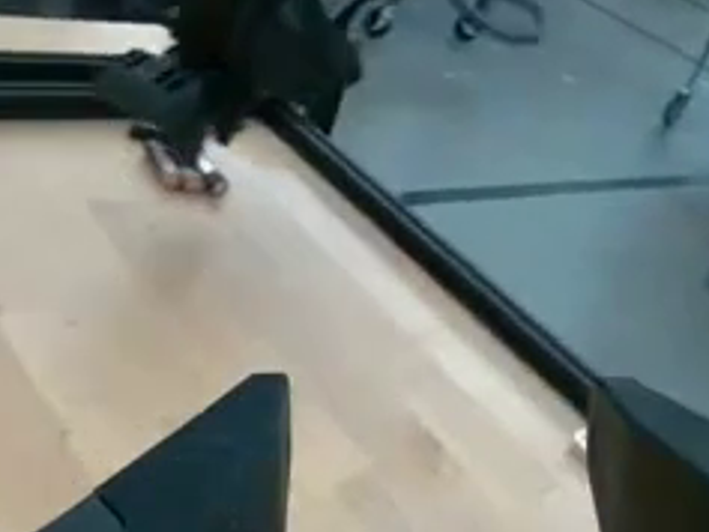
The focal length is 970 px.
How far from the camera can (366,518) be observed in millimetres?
467

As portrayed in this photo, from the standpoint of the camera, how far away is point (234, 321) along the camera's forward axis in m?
0.57

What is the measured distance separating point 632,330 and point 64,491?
7.579 feet

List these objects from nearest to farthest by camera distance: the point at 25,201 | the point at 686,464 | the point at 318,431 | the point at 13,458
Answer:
the point at 686,464
the point at 13,458
the point at 318,431
the point at 25,201

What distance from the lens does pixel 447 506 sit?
1.609 ft

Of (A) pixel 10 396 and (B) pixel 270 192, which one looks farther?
(B) pixel 270 192

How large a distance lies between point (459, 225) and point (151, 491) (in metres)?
2.72

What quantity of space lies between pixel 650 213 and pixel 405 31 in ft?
4.88

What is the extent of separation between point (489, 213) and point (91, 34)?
85.06 inches

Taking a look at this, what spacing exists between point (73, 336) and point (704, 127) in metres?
4.32

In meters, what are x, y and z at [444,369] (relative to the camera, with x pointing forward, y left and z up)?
(0.592, -0.054, -0.063)

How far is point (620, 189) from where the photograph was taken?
3.42m

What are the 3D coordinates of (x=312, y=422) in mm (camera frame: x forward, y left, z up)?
(514, 22, -83)

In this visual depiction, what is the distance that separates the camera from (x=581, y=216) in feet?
10.19

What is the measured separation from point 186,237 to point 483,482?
250 millimetres

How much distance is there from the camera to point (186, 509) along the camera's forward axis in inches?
2.81

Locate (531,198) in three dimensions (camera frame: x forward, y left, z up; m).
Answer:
(3.104, -0.566, 0.217)

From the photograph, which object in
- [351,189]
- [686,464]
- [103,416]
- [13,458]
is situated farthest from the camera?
[351,189]

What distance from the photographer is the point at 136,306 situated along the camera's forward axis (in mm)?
551

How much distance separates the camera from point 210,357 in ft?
1.75

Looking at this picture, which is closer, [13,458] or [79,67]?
[13,458]

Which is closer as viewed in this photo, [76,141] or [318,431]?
[318,431]

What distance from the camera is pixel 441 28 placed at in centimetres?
442.3
